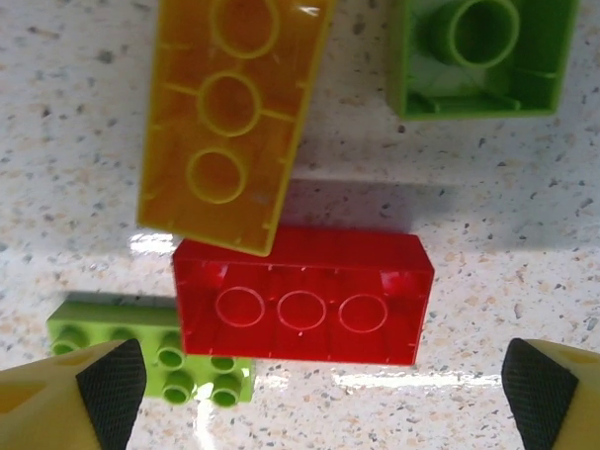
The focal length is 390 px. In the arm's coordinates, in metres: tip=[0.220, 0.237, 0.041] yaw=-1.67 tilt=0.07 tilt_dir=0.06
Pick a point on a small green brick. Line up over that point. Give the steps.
Small green brick: pixel (484, 45)
Where the gripper would land: (323, 330)
Offset right in the image ≈ 0.034 m
Offset up in the image ≈ 0.070 m
Image right, in the arm's axes = (cos(yaw), sin(yaw)) = (cos(-1.67), sin(-1.67)) = (-0.099, -0.995)
Image up, in the arm's axes = (-sin(yaw), cos(yaw)) = (0.995, -0.099)
Move = offset right * image right + offset up * image up = 0.034 * (-0.099, -0.995) + 0.070 * (0.995, -0.099) = (0.066, -0.041) m
Target = tip + move = (0.220, 0.237) + (0.066, -0.041) = (0.286, 0.196) m
Distance to move = sqrt(0.066^2 + (-0.041)^2) = 0.078 m
Already lined up (within 0.02 m)? 0.078 >= 0.02, so no
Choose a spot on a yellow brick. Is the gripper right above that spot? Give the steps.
Yellow brick: pixel (232, 105)
Where the gripper would land: (323, 330)
Offset right in the image ≈ -0.019 m
Offset up in the image ≈ 0.057 m
Image right, in the arm's axes = (cos(yaw), sin(yaw)) = (cos(-1.67), sin(-1.67)) = (-0.099, -0.995)
Image up, in the arm's axes = (-sin(yaw), cos(yaw)) = (0.995, -0.099)
Move = offset right * image right + offset up * image up = -0.019 * (-0.099, -0.995) + 0.057 * (0.995, -0.099) = (0.059, 0.013) m
Target = tip + move = (0.220, 0.237) + (0.059, 0.013) = (0.279, 0.250) m
Distance to move = sqrt(0.059^2 + 0.013^2) = 0.060 m
Lined up (within 0.02 m)? 0.060 >= 0.02, so no
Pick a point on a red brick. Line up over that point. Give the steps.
Red brick: pixel (301, 307)
Where the gripper would land: (323, 330)
Offset right in the image ≈ -0.005 m
Offset up in the image ≈ 0.007 m
Image right, in the arm's axes = (cos(yaw), sin(yaw)) = (cos(-1.67), sin(-1.67)) = (-0.099, -0.995)
Image up, in the arm's axes = (-sin(yaw), cos(yaw)) = (0.995, -0.099)
Move = offset right * image right + offset up * image up = -0.005 * (-0.099, -0.995) + 0.007 * (0.995, -0.099) = (0.007, 0.004) m
Target = tip + move = (0.220, 0.237) + (0.007, 0.004) = (0.227, 0.241) m
Distance to move = sqrt(0.007^2 + 0.004^2) = 0.008 m
Already lined up (within 0.02 m)? 0.008 < 0.02, so yes
